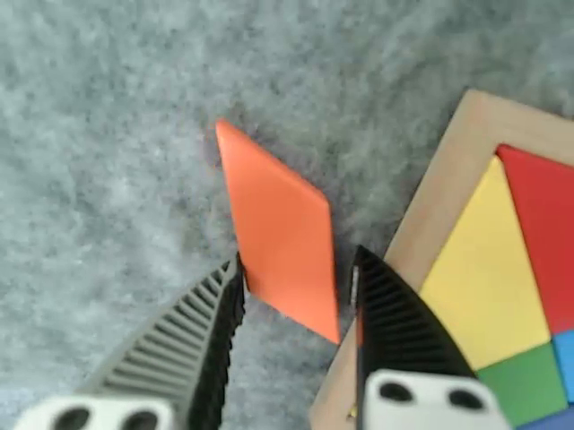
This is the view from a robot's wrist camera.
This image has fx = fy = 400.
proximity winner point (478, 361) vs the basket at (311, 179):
not found
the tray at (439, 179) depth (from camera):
10 cm
